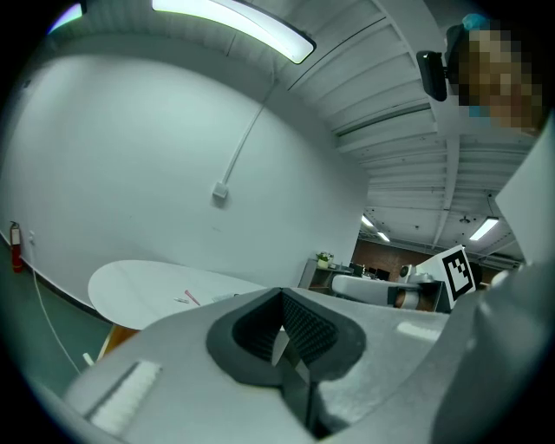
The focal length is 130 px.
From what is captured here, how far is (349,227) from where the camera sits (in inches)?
64.02

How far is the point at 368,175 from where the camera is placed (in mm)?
1804

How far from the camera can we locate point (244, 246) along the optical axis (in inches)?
37.94

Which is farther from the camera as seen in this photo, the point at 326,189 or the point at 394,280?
the point at 394,280

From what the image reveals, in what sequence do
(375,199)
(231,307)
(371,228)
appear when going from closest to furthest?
(231,307)
(375,199)
(371,228)

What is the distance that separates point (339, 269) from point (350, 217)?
0.70m

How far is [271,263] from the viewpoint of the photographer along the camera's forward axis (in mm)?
1100

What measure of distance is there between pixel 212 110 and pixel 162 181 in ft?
1.98

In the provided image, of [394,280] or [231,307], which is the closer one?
[231,307]

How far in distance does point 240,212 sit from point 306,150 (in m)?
0.85

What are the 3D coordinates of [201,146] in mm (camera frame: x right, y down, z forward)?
(-513, -516, 718)

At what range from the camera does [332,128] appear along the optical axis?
1.26m

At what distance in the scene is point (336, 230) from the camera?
149.7 centimetres

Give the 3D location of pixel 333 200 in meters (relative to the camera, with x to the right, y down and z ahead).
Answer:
(0.617, -0.259, 1.401)

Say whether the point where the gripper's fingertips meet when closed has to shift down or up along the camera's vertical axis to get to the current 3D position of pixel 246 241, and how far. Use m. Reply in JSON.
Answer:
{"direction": "down", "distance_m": 0.084}

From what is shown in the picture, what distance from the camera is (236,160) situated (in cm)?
85.1

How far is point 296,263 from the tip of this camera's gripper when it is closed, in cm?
118.9

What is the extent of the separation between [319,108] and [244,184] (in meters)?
1.14

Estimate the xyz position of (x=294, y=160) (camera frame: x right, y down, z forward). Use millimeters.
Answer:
(137, -557, 1085)

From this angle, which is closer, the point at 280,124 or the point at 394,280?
the point at 280,124

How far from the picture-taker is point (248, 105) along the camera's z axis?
81.2 centimetres

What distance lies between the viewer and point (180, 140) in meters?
0.64

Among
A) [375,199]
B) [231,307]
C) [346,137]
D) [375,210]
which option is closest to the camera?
[231,307]

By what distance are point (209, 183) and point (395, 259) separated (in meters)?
5.84

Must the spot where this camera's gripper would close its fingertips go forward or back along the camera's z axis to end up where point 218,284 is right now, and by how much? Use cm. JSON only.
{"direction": "forward", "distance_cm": 63.3}

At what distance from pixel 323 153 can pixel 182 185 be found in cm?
132.6

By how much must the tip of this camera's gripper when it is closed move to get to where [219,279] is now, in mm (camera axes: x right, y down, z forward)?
(-406, 326, 686)
